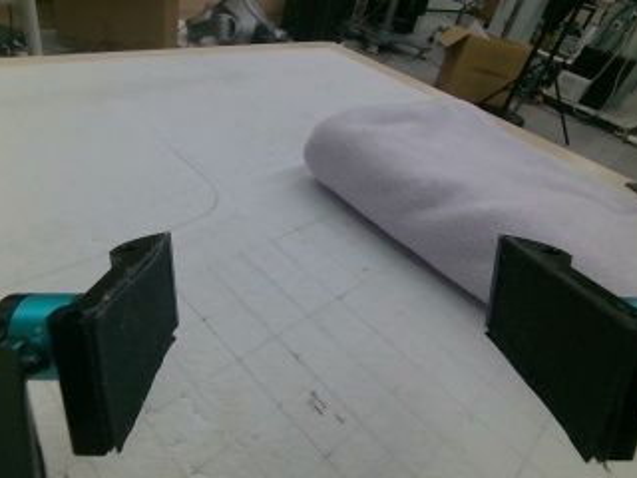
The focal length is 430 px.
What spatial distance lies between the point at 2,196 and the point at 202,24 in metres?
2.418

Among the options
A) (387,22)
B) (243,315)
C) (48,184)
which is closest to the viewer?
(243,315)

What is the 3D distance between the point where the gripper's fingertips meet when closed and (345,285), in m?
0.102

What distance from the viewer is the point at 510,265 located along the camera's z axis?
0.097 metres

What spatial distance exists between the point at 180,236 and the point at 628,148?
3.171 meters

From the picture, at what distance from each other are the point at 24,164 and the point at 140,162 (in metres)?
0.061

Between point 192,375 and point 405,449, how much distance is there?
0.081m

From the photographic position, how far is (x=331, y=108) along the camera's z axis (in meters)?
0.396

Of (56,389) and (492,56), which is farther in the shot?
(492,56)

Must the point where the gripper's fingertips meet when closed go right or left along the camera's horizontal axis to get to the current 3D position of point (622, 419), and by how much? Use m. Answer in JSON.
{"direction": "right", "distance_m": 0.044}

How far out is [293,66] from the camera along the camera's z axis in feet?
1.543

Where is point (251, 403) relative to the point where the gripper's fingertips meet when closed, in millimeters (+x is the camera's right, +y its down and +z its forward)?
(-26, 52, 40)

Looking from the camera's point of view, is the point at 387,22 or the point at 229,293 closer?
the point at 229,293

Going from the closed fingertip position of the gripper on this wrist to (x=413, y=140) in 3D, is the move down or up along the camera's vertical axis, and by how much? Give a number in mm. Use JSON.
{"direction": "up", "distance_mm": 69}

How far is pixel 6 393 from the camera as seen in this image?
50 mm

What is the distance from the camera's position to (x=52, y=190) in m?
0.216

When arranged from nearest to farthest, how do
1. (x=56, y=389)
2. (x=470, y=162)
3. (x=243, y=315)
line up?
1. (x=56, y=389)
2. (x=243, y=315)
3. (x=470, y=162)

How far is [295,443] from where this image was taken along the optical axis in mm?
146

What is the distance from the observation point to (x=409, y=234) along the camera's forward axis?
23.4 centimetres

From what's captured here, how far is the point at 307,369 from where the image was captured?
171 mm

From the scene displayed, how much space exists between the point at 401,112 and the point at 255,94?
0.487 feet

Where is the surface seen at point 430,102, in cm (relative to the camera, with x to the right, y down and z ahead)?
(8.2, -10.0, 32.4)

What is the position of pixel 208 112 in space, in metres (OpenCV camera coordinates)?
(-0.086, -0.098, 0.330)

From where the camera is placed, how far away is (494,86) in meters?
2.648

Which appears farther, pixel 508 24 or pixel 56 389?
pixel 508 24

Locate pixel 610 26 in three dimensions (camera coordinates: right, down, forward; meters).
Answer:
(1.894, -1.383, 2.927)

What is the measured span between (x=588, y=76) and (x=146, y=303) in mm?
3581
